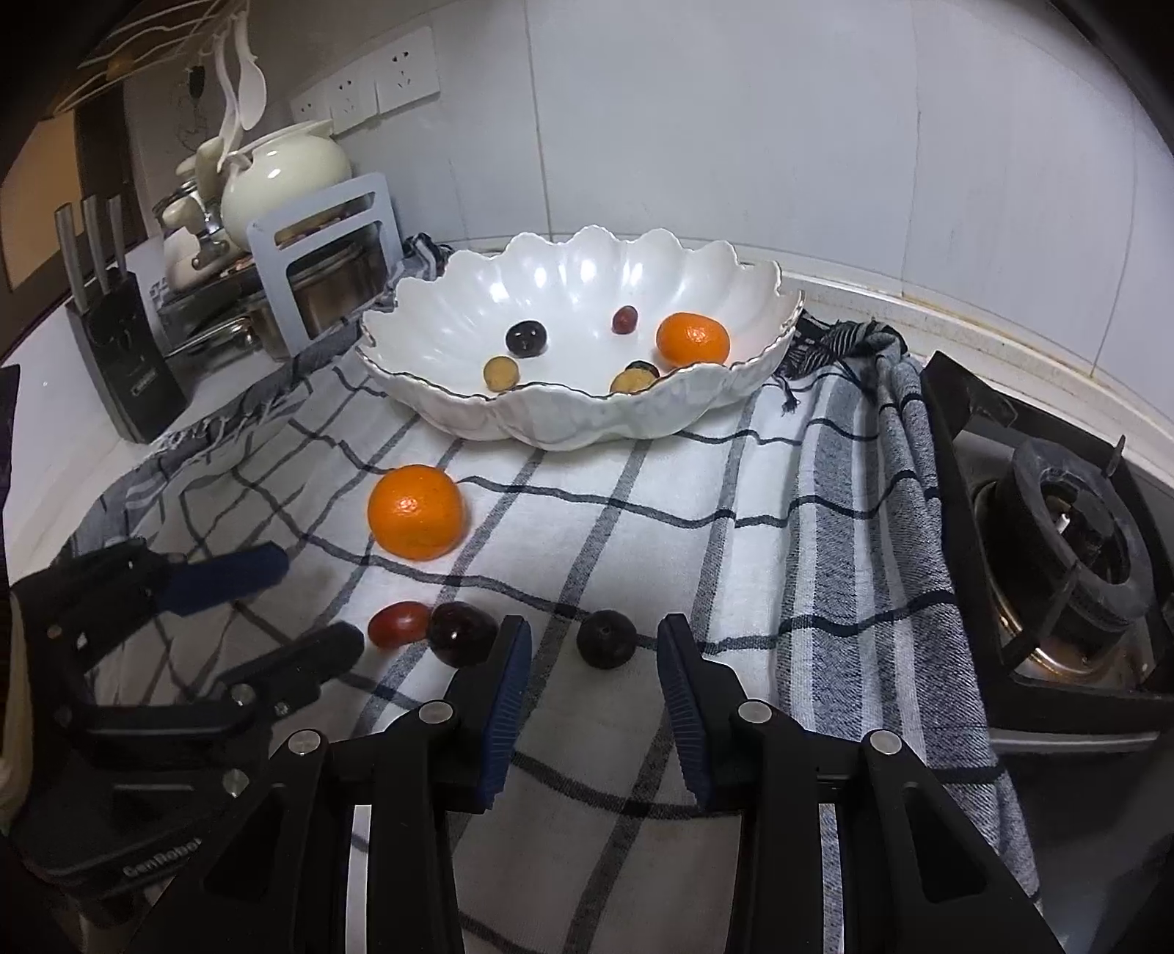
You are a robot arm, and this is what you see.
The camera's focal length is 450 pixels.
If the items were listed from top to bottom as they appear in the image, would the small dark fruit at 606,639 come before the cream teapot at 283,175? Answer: no
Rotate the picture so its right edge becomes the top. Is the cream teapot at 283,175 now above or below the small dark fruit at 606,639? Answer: below
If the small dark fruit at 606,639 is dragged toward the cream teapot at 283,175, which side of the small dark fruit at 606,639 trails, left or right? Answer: right
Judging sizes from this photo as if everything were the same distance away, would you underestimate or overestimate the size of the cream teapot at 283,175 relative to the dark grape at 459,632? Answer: underestimate
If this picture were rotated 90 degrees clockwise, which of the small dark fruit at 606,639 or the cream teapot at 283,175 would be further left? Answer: the small dark fruit
